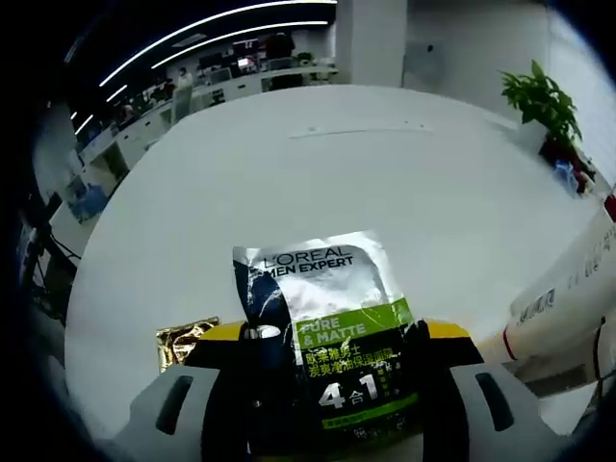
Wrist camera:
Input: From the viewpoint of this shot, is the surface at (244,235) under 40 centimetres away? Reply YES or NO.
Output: YES
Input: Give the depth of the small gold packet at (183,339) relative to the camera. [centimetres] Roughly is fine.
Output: 11
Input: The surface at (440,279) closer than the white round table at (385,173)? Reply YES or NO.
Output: YES
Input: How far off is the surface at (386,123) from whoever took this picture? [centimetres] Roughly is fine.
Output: 35
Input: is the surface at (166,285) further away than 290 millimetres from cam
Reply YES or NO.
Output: NO
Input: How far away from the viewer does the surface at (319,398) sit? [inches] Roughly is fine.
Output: 4
